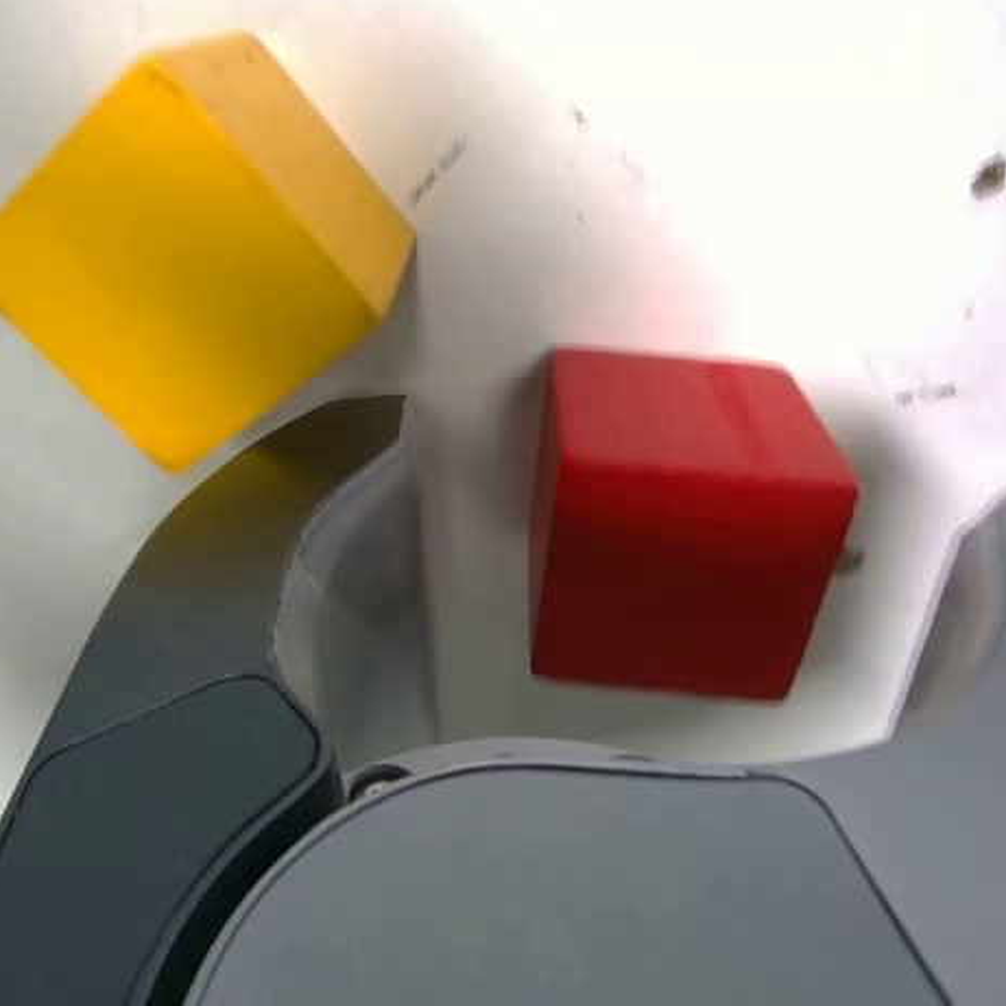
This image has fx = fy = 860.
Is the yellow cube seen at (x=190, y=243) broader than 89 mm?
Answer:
no
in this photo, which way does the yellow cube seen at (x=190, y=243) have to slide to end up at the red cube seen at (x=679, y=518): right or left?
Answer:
right
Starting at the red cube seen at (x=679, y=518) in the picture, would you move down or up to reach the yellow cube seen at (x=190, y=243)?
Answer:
up
